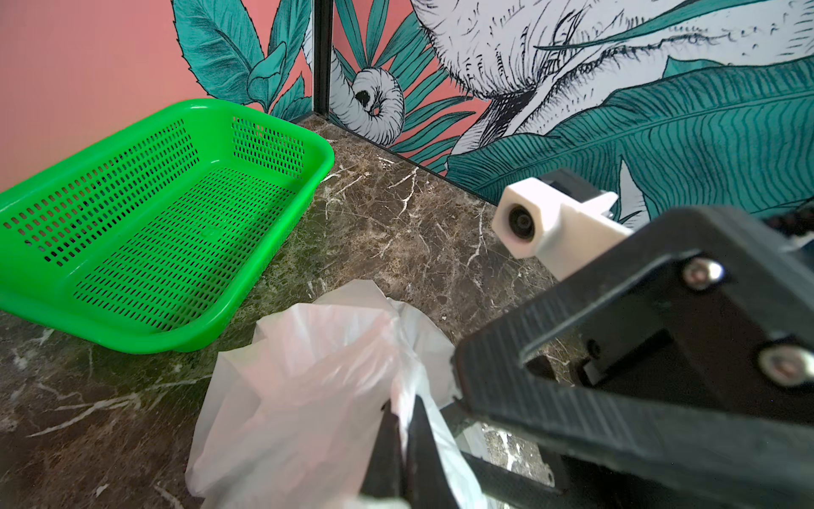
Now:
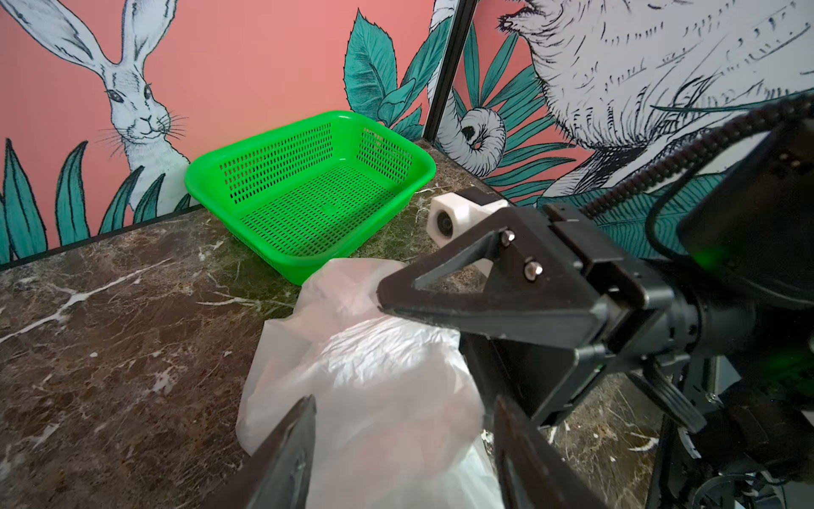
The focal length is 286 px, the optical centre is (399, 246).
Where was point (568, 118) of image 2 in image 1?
[461, 69]
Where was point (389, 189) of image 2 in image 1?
[286, 187]
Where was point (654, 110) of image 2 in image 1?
[537, 50]
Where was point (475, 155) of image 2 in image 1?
[376, 122]
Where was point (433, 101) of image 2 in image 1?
[314, 67]
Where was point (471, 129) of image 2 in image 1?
[365, 93]
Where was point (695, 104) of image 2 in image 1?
[571, 41]
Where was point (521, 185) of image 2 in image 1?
[429, 147]
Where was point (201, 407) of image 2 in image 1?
out of view
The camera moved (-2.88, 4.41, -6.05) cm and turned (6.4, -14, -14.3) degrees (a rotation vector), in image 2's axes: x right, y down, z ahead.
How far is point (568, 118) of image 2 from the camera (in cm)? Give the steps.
Match in image 1: (461, 69)
Lens distortion: small, but non-square pixels can throw off triangulation
Depth by eye ≈ 62.6 cm
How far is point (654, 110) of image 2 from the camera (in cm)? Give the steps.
Match in image 1: (537, 50)
Lens distortion: small, but non-square pixels can throw off triangulation
Depth by eye ≈ 52.3 cm
